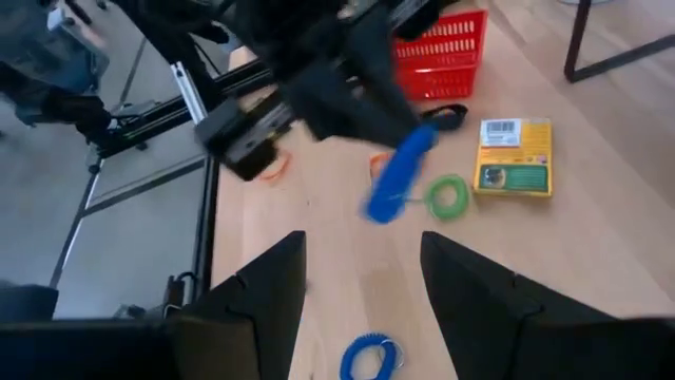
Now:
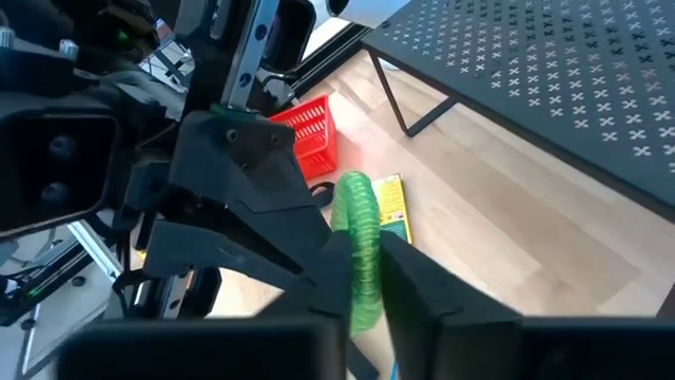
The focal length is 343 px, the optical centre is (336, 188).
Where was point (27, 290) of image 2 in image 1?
[124, 132]
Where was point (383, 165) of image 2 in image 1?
[529, 104]
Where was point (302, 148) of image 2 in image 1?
[432, 64]
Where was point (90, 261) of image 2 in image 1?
[184, 120]
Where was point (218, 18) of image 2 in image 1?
out of view
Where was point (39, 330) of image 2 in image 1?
[102, 178]
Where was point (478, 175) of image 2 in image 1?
[652, 142]
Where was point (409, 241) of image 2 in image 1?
[550, 188]
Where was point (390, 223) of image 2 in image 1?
[530, 165]
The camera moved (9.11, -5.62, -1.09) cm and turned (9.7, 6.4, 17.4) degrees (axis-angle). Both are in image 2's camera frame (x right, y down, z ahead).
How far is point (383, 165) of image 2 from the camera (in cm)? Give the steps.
Match in image 1: (529, 104)
Lens distortion: small
With the camera's turn undone = (529, 104) rotated by (-9.7, -6.4, -17.4) degrees = (454, 122)
Shift in x = 454 - 383 = 71 px
Pixels from centre = 454 - 336 = 118 px
Depth = (focal length * move right - pixels from centre * move ahead) / shift = (343 * 9.11 - 118 * (-1.09)) / 71 = (3124.73 - (-128.62)) / 71 = 3253.35 / 71 = 45.8 cm
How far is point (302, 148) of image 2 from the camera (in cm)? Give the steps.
Match in image 1: (432, 64)
Lens distortion: small
With the camera's turn undone = (432, 64) rotated by (-9.7, -6.4, -17.4) degrees = (359, 112)
Shift in x = 359 - 302 = 57 px
Pixels from centre = 359 - 336 = 23 px
Depth = (focal length * move right - pixels from centre * move ahead) / shift = (343 * 9.11 - 23 * (-1.09)) / 57 = (3124.73 - (-25.07)) / 57 = 3149.8 / 57 = 55.3 cm
